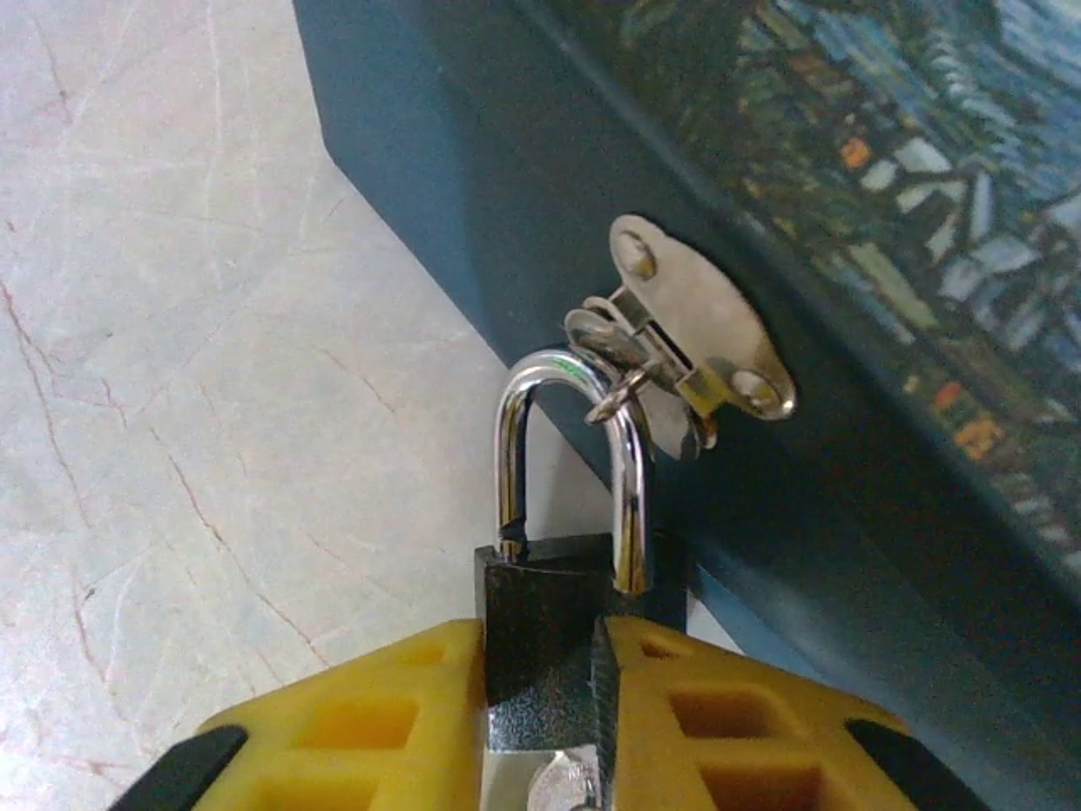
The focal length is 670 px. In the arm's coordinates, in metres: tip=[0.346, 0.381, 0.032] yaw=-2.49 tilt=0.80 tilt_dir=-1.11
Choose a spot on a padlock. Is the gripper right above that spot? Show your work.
Padlock: pixel (536, 614)
Where the gripper would land: (543, 658)
Gap right in the image: about -0.002 m
Gap up in the image: about 0.006 m
Image right, in the arm's axes = (cos(yaw), sin(yaw)) = (cos(-2.49), sin(-2.49)) = (-0.795, -0.606)
Image up, in the arm's axes = (-sin(yaw), cos(yaw)) = (0.606, -0.795)
Move = gap right * image right + gap up * image up = -0.002 * (-0.795, -0.606) + 0.006 * (0.606, -0.795) = (0.005, -0.004) m
Goal = tip + move = (0.346, 0.381) + (0.005, -0.004) = (0.351, 0.377) m
Distance to move = sqrt(0.005^2 + (-0.004)^2) = 0.006 m
Lined up (within 0.02 m)? 0.006 < 0.02, so yes
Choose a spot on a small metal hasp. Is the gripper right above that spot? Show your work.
Small metal hasp: pixel (701, 323)
Where the gripper would land: (543, 658)
Gap right in the image: about 0.004 m
Gap up in the image: about 0.028 m
Image right, in the arm's axes = (cos(yaw), sin(yaw)) = (cos(-2.49), sin(-2.49)) = (-0.795, -0.606)
Image up, in the arm's axes = (-sin(yaw), cos(yaw)) = (0.606, -0.795)
Move = gap right * image right + gap up * image up = 0.004 * (-0.795, -0.606) + 0.028 * (0.606, -0.795) = (0.014, -0.025) m
Goal = tip + move = (0.346, 0.381) + (0.014, -0.025) = (0.360, 0.356) m
Distance to move = sqrt(0.014^2 + (-0.025)^2) = 0.029 m
Lined up (within 0.02 m)? 0.029 >= 0.02, so no
